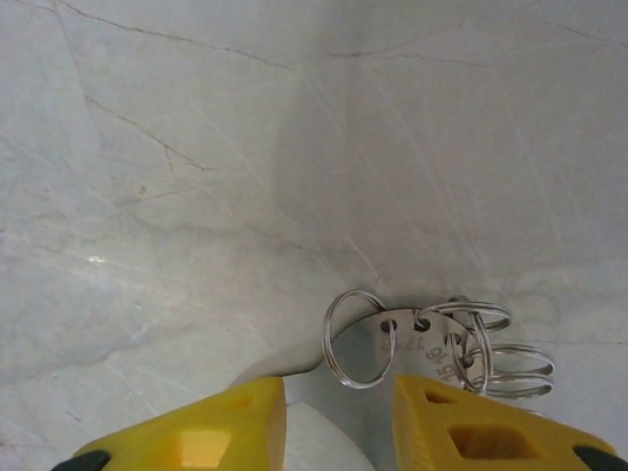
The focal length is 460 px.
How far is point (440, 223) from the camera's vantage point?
0.356 feet

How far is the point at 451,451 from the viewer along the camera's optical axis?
63 mm

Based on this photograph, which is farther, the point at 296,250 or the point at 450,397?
the point at 296,250

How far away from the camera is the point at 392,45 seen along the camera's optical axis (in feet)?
0.300

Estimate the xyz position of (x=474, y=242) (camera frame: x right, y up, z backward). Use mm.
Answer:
(39, -2, -111)

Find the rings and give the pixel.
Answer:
[358,338]

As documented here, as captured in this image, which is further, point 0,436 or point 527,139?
point 0,436

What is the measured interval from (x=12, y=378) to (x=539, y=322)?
14.0cm

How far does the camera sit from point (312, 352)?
12.3 centimetres

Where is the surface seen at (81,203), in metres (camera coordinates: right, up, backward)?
(-0.051, 0.007, -0.103)

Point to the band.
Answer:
(328,462)

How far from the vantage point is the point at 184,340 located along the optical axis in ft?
0.392

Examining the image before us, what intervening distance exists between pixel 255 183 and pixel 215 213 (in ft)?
0.038

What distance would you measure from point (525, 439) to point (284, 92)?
75mm

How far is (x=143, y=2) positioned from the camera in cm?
8.7

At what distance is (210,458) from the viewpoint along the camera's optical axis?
0.246ft

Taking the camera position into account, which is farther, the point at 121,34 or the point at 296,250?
the point at 296,250

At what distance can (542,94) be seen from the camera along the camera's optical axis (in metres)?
0.096
